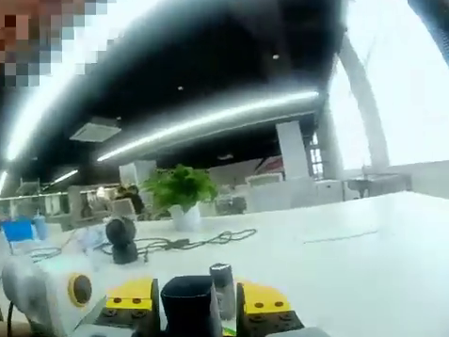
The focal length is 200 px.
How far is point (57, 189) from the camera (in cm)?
436.5
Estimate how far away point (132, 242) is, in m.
0.56
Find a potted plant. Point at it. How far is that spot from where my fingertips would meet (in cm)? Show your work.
Where the fingertips would meet: at (222, 269), depth ≈ 12.8 cm
Potted plant: at (179, 187), depth ≈ 88.7 cm
Forward = object depth - fingertip depth = 88.7 - 12.8 = 75.9 cm
Right of the fingertips ≈ -12.8 cm
Down from the fingertips ≈ -5.5 cm
Distance = √(forward² + right² + down²) = √(75.9² + (-12.8)² + (-5.5)²) = 77.2 cm
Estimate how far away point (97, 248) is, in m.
0.71
